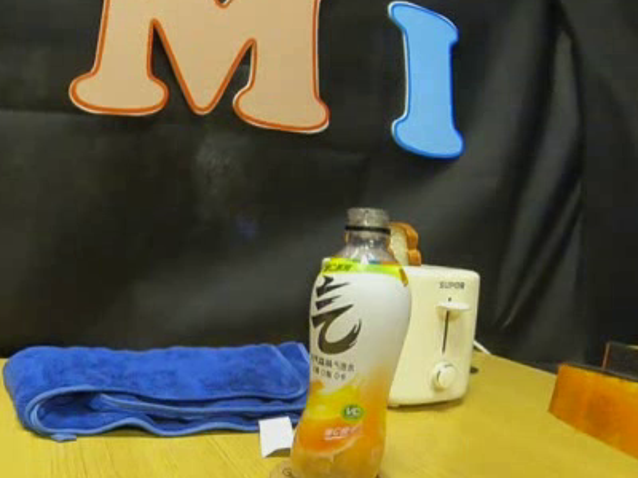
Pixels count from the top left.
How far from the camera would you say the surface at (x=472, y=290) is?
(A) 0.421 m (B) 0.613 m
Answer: B
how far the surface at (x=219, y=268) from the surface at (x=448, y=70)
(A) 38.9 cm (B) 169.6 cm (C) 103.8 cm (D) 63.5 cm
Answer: D
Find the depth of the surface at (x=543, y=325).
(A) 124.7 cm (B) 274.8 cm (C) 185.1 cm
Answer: A
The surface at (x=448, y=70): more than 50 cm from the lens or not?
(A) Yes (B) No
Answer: A
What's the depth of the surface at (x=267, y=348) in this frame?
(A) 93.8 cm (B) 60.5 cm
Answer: B
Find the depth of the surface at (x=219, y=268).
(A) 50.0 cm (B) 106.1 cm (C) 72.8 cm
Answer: C
